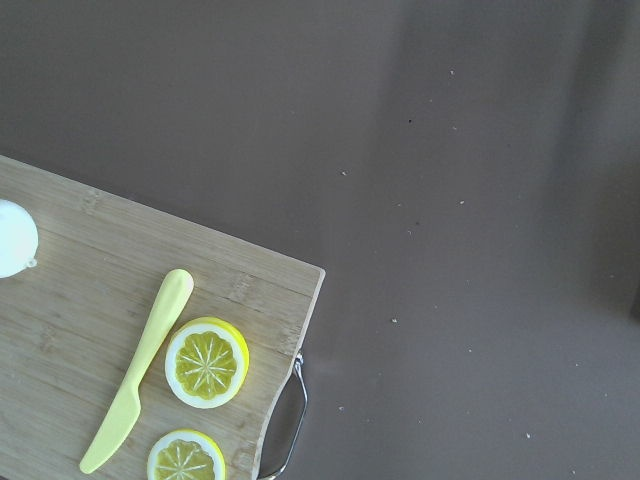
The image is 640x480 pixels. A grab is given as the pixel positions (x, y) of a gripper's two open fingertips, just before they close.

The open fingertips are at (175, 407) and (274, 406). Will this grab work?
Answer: No

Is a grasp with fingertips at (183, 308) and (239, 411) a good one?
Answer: Yes

